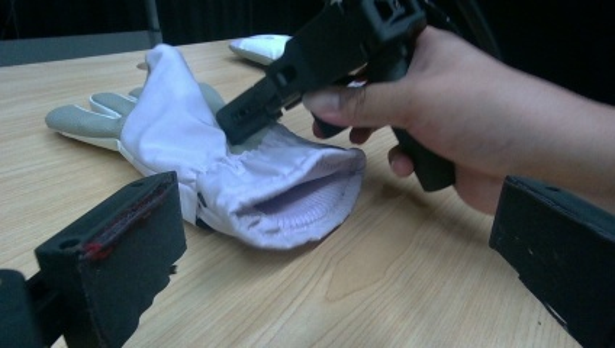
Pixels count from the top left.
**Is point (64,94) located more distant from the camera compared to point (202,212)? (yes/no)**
Yes.

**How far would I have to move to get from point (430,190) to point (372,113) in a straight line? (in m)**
0.060 m.

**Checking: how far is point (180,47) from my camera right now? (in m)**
0.517 m.

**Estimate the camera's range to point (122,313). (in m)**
0.066 m.

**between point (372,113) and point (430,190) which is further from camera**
Point (430,190).

